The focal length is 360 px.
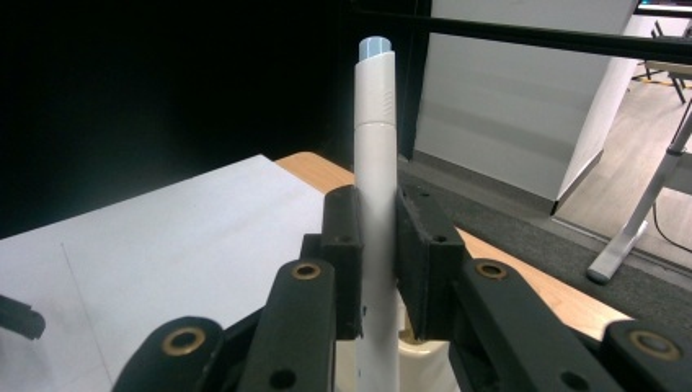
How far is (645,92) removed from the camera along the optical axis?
3231 mm

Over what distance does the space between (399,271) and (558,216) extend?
174.1 centimetres

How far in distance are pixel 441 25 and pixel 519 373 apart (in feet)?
3.708

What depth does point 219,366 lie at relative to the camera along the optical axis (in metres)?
0.056

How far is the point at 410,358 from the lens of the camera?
0.588ft

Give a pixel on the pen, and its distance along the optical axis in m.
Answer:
(376, 203), 0.098 m

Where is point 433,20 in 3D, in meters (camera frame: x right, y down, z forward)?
(0.258, -0.513, 1.037)

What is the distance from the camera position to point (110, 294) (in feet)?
1.131

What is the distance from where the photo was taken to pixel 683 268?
1.303m

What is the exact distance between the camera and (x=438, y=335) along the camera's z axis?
0.078 metres

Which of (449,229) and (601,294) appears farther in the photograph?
(601,294)

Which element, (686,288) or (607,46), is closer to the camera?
(607,46)

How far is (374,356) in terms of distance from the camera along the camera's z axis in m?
0.096

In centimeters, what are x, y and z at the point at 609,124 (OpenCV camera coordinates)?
(135.0, -35.9, 179.8)

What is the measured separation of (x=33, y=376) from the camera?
0.904ft

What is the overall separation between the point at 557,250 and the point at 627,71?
88.9cm

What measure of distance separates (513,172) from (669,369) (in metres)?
1.746

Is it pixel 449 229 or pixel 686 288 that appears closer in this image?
pixel 449 229
